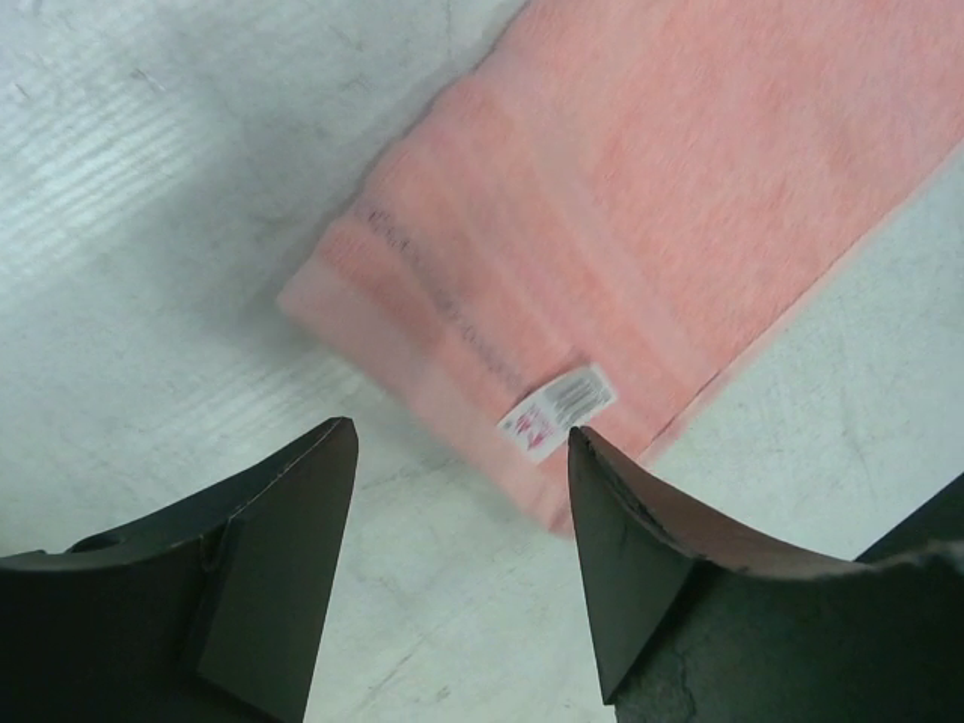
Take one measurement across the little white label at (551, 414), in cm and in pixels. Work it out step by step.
Real span: about 4.4 cm
Edges: (517, 443), (601, 372)
Span in the image = sqrt((601 - 517)^2 + (443 - 372)^2) = 110 px
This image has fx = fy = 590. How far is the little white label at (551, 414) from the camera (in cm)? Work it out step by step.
Depth = focal length * real span / span in the image = 590 * 4.4 / 110 = 23.6 cm
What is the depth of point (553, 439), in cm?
24.4
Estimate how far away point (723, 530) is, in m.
0.08
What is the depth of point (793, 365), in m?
0.28
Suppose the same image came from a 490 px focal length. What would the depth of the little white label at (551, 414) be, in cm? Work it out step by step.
Depth = focal length * real span / span in the image = 490 * 4.4 / 110 = 19.6 cm
